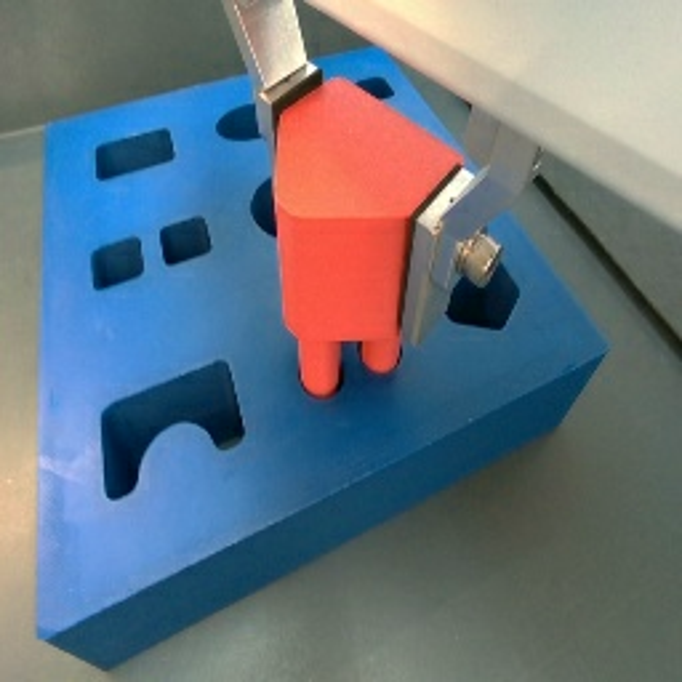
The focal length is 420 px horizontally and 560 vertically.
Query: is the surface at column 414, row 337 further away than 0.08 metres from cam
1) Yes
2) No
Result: 1
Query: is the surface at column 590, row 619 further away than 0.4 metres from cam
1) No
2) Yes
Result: 1
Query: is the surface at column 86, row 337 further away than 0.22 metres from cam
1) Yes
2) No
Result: 2
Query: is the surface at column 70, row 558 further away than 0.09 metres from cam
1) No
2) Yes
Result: 2
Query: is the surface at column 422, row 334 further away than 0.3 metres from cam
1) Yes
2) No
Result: 2
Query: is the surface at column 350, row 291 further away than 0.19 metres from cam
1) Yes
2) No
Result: 2
